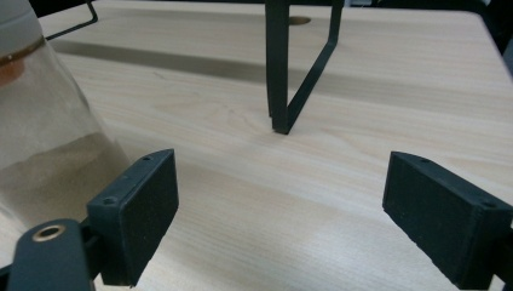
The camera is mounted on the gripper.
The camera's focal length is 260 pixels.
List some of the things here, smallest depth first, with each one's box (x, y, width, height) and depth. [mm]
- clear plastic bottle: [0, 0, 128, 238]; 72 mm
- black metal stand: [265, 0, 79, 135]; 111 mm

